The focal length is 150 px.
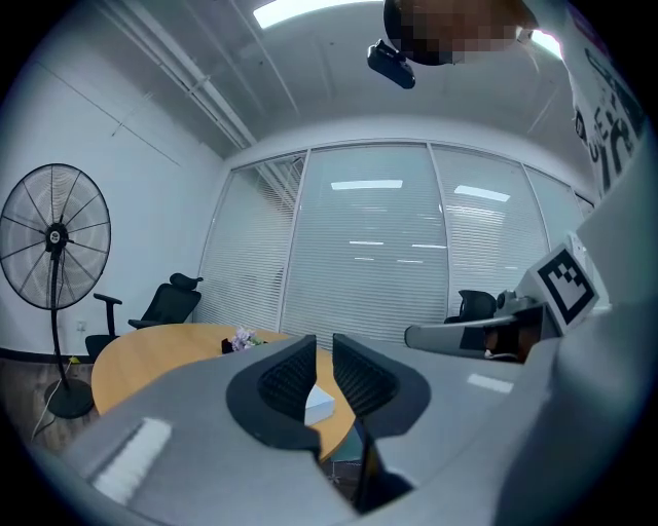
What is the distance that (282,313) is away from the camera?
1.036m

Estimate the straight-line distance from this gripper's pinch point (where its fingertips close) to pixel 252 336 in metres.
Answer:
0.597

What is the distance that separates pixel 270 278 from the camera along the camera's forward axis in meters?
1.131

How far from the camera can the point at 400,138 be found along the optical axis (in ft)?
3.631

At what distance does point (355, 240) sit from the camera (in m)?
1.039

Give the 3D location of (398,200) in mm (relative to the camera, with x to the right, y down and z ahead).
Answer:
(529, -427, 1019)

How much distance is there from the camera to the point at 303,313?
1.014 meters

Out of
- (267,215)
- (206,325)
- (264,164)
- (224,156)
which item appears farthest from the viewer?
(224,156)

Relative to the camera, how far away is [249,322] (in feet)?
3.598

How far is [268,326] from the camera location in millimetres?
1044

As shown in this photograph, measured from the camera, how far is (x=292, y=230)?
115.6 centimetres

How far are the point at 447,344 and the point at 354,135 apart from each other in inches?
68.12

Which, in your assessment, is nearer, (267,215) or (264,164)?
(267,215)

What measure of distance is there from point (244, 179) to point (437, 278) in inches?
80.97

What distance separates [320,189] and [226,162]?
1.603 metres

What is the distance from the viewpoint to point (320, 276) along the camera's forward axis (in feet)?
3.426

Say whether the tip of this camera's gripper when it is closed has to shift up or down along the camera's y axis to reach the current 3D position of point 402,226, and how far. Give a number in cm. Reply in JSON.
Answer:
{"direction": "up", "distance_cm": 27.9}

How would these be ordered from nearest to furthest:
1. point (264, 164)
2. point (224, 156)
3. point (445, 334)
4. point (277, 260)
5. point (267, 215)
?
1. point (445, 334)
2. point (277, 260)
3. point (267, 215)
4. point (264, 164)
5. point (224, 156)

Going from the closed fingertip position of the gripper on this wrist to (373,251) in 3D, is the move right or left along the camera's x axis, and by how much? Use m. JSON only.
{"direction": "right", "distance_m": 0.311}

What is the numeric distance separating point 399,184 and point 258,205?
4.051ft

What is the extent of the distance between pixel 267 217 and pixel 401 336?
4.445ft

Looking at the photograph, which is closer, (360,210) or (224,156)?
(360,210)

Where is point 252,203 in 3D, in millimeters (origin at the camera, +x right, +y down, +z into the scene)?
(-711, -547, 1388)

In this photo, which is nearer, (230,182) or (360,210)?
(360,210)

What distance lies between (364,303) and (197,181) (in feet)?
7.110

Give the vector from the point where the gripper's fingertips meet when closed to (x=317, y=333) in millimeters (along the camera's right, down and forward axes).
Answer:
(-60, 431, 846)

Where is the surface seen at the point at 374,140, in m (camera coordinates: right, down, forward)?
(0.451, -1.088, 1.166)
